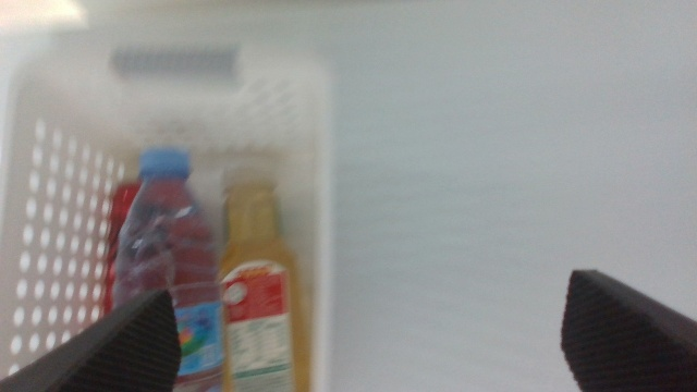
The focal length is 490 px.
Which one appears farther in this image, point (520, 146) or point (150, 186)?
point (520, 146)

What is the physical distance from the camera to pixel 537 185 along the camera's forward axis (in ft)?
1.41

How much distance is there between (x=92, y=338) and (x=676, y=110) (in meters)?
0.50

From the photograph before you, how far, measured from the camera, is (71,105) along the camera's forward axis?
31.9 centimetres

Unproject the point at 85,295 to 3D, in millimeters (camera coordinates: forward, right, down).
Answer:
(339, -183, 66)

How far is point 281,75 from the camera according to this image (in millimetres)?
301

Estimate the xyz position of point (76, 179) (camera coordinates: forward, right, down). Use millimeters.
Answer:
(328, -183, -13)

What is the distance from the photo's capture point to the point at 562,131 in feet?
1.44

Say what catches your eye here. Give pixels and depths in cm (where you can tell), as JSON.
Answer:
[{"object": "yellow juice bottle", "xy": [261, 289], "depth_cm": 33.0}, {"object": "red can", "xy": [123, 203]}, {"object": "blue-capped water bottle", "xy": [169, 271]}]

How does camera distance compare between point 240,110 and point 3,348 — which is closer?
point 3,348

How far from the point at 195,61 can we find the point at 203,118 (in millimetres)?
77

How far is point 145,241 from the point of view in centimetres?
30.1

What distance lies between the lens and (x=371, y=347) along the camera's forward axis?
0.41 m

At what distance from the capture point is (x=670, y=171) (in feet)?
1.42

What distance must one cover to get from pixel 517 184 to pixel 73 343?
1.290ft

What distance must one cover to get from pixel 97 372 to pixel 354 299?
33.3 cm

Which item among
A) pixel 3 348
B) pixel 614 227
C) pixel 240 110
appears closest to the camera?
pixel 3 348

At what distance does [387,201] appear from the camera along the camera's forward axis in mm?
428
